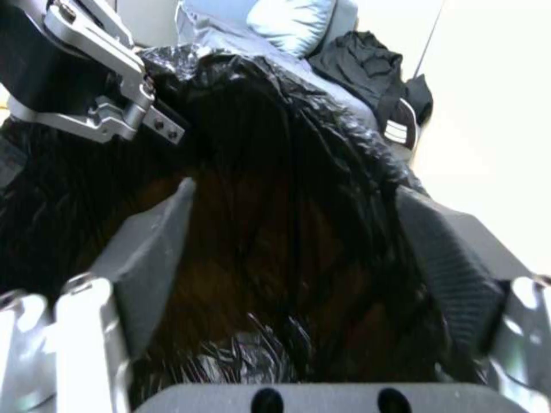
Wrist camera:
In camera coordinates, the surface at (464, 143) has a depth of 88.4 centimetres.
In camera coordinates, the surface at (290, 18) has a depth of 126.1 centimetres.
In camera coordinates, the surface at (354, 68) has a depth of 101.4 centimetres.
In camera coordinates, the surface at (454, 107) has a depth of 91.6 centimetres.
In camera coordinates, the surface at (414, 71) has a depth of 105.7 centimetres.
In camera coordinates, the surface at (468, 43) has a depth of 88.3 centimetres.
